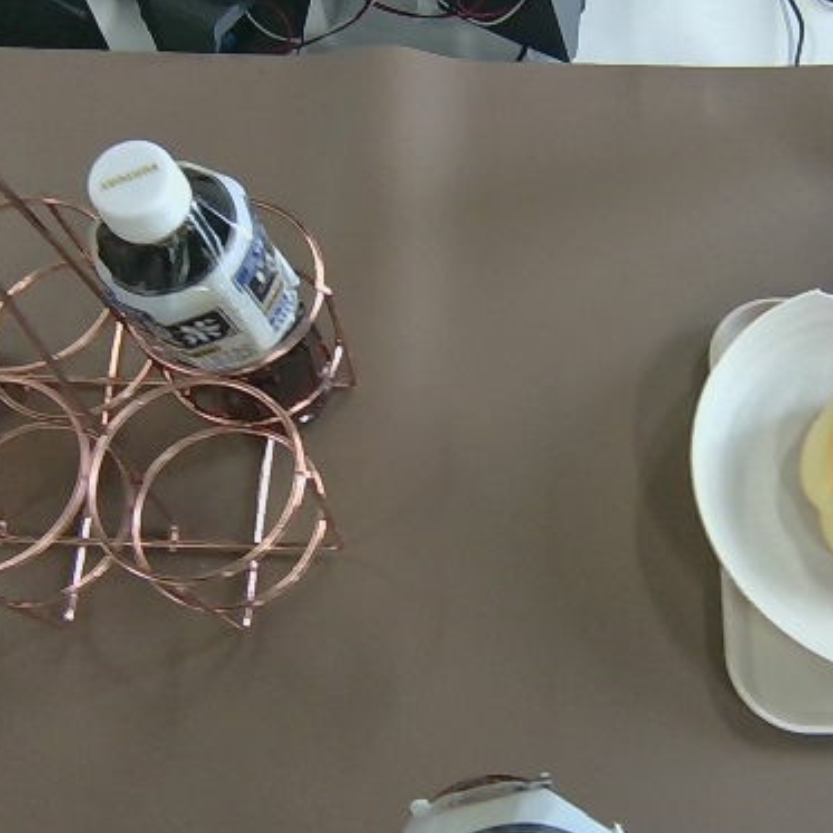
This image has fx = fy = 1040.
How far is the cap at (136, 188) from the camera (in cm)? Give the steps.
Real size ≈ 3.4 cm
Edges: (102, 154), (176, 228)
Apparent size = √((176 - 102)² + (228 - 154)²) = 105 px
Depth = focal length · real size / apparent size = 1040 · 3.4 / 105 = 33.7 cm
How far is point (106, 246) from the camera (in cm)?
36.7
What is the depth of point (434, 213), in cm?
58.4
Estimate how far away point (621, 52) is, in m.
0.75
